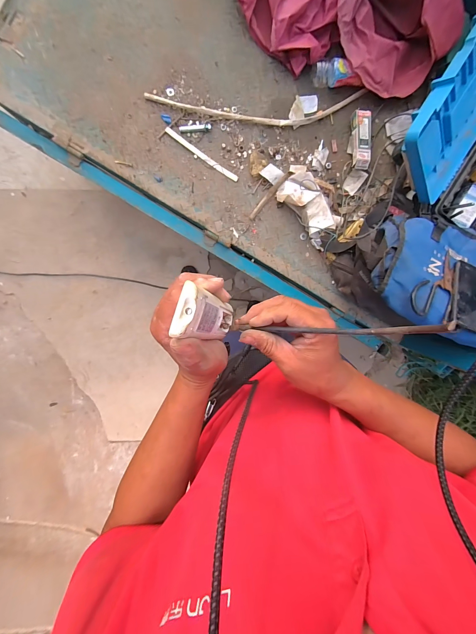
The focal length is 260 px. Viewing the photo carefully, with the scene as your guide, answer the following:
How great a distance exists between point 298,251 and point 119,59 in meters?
0.74

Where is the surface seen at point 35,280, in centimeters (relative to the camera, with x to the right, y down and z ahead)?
(-100.2, -18.9, 133.2)

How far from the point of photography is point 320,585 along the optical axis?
0.571 ft

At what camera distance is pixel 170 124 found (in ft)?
2.44

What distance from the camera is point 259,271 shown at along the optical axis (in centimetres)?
84.7

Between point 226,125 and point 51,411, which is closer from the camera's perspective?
point 226,125

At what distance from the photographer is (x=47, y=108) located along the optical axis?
2.368ft

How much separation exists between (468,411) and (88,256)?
2050mm

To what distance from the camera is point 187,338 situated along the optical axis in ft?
0.71

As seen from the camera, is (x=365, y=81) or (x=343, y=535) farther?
(x=365, y=81)

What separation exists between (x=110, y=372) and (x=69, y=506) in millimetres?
629

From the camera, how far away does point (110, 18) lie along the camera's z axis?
0.70 metres

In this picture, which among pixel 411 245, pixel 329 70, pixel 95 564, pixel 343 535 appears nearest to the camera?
pixel 343 535

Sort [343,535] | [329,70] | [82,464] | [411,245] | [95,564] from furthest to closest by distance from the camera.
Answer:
[82,464]
[329,70]
[411,245]
[95,564]
[343,535]

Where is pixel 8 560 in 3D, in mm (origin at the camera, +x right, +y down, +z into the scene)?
(-1154, 1227, 1421)

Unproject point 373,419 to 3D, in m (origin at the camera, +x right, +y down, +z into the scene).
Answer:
(0.161, 0.120, 0.312)

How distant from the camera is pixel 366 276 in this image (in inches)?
26.52

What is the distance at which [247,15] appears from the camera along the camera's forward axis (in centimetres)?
69.1

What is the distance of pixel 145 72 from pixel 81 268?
35.91 inches

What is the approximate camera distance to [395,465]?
0.25 metres

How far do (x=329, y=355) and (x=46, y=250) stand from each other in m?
1.52

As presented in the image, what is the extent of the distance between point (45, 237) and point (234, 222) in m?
1.07

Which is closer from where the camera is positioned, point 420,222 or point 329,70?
point 420,222
